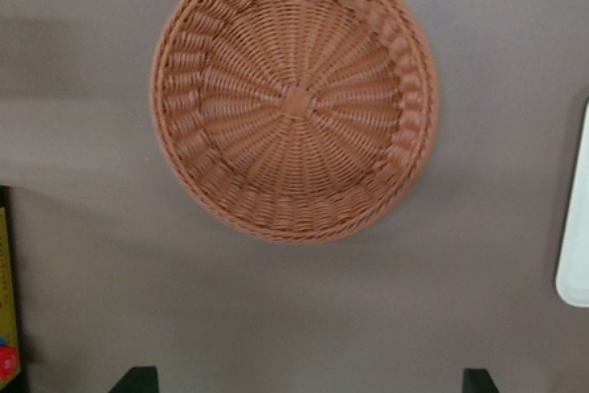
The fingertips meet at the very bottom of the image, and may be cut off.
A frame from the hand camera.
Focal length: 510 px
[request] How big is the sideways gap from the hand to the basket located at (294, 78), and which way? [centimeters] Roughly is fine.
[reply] left 5 centimeters
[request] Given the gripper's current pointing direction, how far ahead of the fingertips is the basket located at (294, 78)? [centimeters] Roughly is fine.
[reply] 41 centimeters
